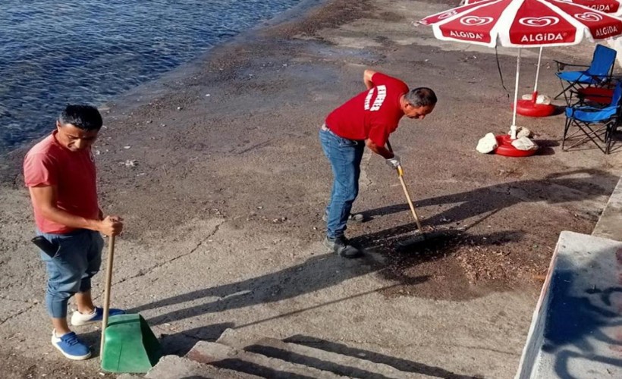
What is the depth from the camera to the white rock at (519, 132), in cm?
953.1
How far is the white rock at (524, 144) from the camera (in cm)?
907.8
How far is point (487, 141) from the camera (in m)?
9.21
